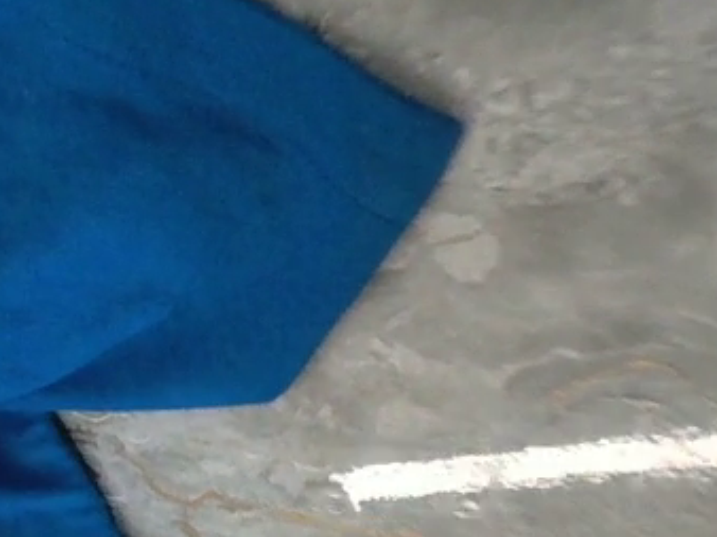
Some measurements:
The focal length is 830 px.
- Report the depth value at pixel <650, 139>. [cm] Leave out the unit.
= 12.1
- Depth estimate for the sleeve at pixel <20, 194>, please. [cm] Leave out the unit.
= 16.9
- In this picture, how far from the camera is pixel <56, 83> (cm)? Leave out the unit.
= 15.6
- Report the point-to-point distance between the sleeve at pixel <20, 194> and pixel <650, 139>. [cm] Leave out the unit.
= 12.0
